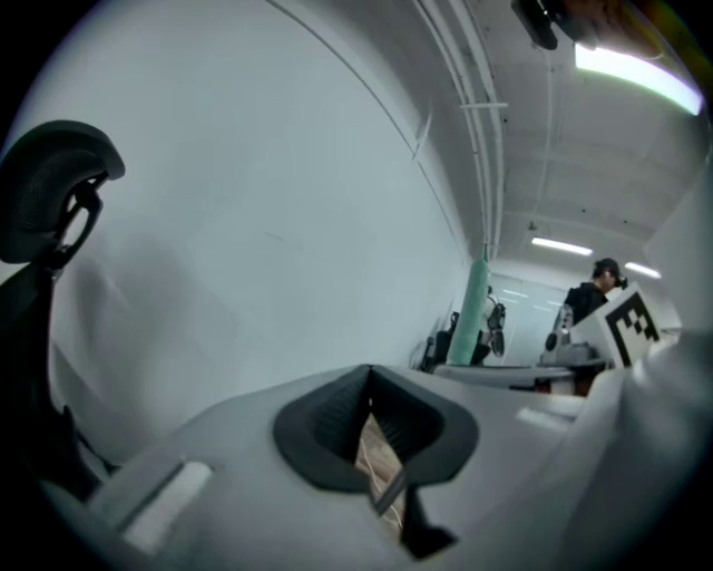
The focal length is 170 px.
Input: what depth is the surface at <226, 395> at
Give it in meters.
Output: 0.487
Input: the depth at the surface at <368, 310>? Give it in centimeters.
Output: 103.8
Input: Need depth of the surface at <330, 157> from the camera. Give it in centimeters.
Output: 61.1
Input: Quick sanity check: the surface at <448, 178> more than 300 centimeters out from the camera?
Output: nope
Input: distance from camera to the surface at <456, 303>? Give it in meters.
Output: 3.212
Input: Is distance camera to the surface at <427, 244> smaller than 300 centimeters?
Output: yep
